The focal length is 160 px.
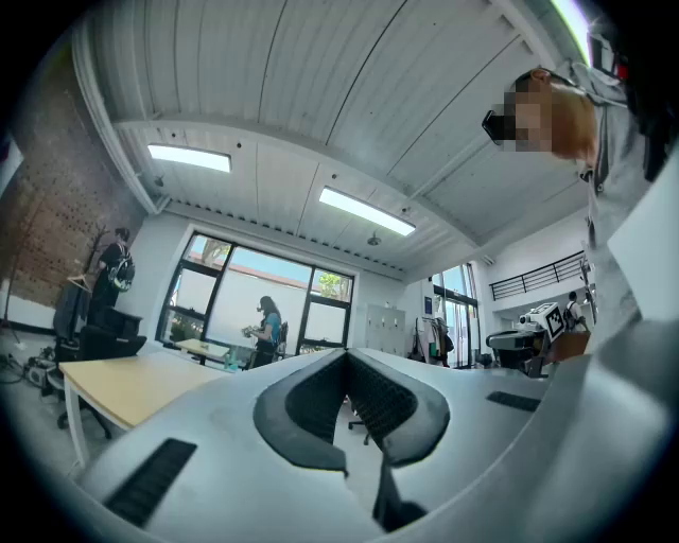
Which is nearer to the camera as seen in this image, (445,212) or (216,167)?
(216,167)

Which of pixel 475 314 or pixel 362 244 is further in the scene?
pixel 475 314

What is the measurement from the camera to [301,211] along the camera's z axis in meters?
2.27

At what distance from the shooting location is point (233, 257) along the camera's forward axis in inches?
108.87

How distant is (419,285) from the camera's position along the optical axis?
3.90 m

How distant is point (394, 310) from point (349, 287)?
1078mm

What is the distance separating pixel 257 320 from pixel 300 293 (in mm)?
955

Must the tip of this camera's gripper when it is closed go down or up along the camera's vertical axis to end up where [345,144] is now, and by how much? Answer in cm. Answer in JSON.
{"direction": "up", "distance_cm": 126.7}

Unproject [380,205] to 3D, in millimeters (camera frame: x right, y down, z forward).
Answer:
(501, -839, 1950)

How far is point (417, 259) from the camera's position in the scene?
9.979 ft

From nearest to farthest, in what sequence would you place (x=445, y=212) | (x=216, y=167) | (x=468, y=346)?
(x=216, y=167) → (x=445, y=212) → (x=468, y=346)

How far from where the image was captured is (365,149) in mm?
1328

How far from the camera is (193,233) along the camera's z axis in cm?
245.2

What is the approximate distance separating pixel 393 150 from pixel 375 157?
7.61 inches

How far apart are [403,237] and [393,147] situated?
4.767ft

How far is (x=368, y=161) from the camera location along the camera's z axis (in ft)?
4.77

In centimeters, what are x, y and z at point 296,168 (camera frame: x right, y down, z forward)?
(-50.6, -115.8, 160.1)

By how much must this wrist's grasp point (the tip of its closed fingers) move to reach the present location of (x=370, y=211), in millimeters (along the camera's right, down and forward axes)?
(302, -674, 1510)

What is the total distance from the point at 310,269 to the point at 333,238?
34.78 inches

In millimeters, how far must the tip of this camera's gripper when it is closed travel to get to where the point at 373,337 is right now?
2678

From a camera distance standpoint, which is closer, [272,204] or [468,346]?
[272,204]

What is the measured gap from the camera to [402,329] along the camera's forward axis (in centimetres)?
276.6

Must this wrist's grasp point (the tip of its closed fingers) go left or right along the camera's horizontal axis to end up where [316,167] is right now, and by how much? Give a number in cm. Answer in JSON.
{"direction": "left", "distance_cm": 27.8}

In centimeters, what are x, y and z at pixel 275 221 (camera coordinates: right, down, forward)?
(-111.7, -83.6, 254.4)

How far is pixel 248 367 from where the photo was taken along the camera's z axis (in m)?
2.07

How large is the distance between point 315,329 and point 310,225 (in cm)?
188.7

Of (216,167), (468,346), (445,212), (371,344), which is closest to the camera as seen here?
(216,167)
